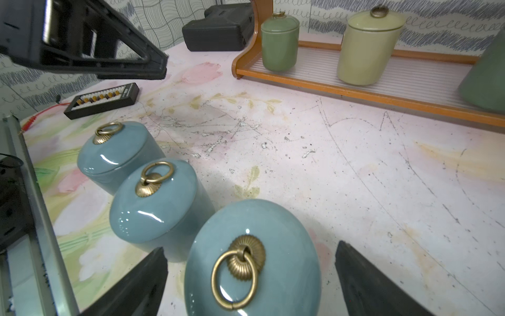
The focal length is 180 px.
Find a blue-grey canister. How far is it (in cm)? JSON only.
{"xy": [253, 271], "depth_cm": 9.1}
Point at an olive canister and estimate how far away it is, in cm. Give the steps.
Location: (374, 28)
Opposite edges: (344, 35), (390, 54)
Apparent size = √((390 - 344)² + (54 - 35)²) = 50 px
Actual size ≈ 7.9 cm
Depth = focal length · actual size / apparent size = 180 · 7.9 / 50 = 28.4 cm
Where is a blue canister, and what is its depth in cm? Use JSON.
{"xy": [121, 146], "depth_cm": 18.7}
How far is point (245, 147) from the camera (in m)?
0.280
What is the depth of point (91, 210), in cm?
24.0
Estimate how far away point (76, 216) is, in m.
0.237
